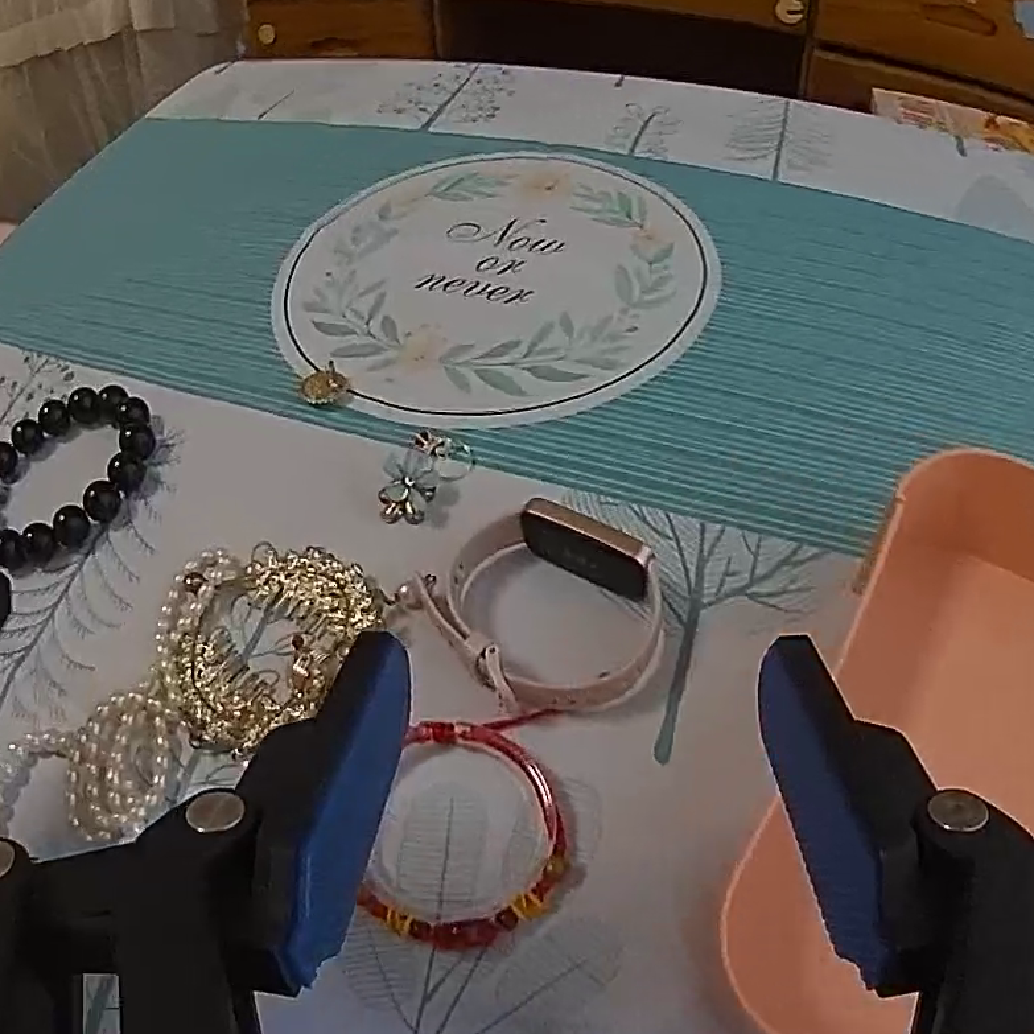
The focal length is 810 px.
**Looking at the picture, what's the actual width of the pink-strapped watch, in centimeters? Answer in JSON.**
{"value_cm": 6.9}

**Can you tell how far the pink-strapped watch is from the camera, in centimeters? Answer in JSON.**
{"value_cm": 24.6}

